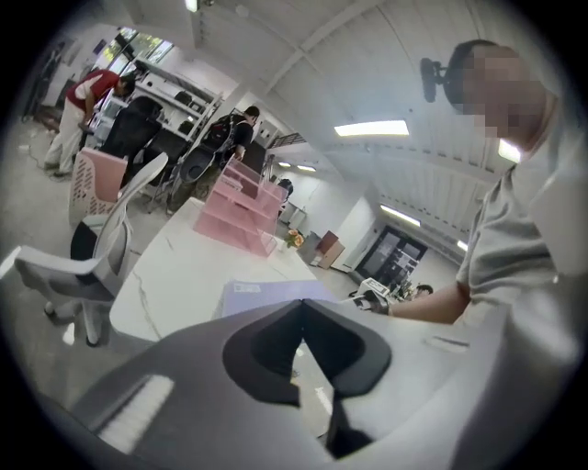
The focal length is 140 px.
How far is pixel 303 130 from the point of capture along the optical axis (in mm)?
2950

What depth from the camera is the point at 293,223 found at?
4340 millimetres

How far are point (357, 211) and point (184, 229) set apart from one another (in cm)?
385.6

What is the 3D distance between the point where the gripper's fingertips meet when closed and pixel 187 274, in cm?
31.4

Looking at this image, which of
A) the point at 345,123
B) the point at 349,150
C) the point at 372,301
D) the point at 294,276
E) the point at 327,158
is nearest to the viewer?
the point at 372,301

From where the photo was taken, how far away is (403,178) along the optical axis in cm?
239.4

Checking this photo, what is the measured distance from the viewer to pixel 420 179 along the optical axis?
2041mm

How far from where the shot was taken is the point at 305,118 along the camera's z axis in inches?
105.88

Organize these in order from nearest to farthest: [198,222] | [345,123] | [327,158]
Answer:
[198,222], [345,123], [327,158]

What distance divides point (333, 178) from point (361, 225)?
171.5 centimetres

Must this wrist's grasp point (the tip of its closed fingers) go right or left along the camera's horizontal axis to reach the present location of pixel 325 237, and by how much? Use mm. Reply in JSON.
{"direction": "right", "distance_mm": 754}

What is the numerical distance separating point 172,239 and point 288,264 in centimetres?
50.8

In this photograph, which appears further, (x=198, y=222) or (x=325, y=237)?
(x=325, y=237)

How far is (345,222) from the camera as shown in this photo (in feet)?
11.73

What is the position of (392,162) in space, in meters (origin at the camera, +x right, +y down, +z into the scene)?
(1.878, -1.403, 2.226)

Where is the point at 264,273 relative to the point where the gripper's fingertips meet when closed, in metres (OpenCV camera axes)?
(-0.128, 0.093, 0.382)

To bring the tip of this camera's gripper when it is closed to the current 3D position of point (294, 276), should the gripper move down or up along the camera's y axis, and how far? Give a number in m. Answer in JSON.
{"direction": "down", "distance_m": 0.145}

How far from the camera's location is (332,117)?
7.149 feet

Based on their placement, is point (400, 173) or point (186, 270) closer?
point (186, 270)

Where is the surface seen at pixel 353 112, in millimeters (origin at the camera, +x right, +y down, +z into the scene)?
(937, -2018, 1776)

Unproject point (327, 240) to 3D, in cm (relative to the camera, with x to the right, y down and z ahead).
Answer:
(79.4, 19.8, 353.9)

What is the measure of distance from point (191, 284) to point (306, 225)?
160.22 inches

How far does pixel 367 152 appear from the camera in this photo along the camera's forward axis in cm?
207.6

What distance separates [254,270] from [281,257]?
253mm

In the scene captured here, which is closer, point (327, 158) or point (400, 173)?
point (400, 173)

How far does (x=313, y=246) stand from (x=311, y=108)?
3.10 meters

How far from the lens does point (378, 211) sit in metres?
4.08
